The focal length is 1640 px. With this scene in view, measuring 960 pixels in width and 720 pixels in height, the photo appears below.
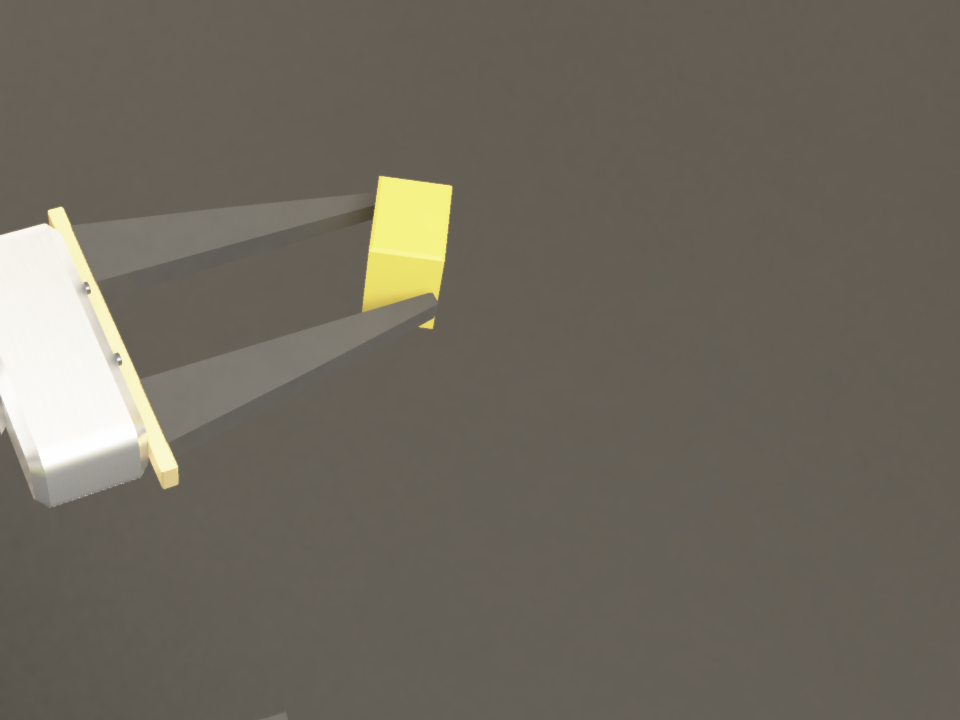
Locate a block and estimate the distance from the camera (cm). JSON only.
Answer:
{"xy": [406, 242], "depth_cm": 61.7}

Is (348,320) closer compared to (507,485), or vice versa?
(348,320)

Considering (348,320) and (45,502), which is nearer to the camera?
(45,502)

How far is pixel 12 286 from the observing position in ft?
1.932

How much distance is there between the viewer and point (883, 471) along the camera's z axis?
2.020m

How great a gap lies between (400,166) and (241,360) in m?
1.805

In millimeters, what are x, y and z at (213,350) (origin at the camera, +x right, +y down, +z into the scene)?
(-344, -12, 2116)

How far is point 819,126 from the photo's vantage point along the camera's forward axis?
2.480 metres

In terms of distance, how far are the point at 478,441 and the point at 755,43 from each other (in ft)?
3.131

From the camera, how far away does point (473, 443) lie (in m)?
2.026

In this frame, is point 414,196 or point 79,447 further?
point 414,196

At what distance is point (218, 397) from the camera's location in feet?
1.922

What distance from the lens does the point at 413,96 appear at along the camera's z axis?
2.492 meters

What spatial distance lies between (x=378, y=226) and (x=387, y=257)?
1.3 centimetres

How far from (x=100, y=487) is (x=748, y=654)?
1.358 meters

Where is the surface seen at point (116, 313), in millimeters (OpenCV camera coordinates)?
(-477, -61, 2155)

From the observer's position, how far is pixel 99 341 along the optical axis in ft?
1.906

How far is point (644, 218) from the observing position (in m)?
2.323
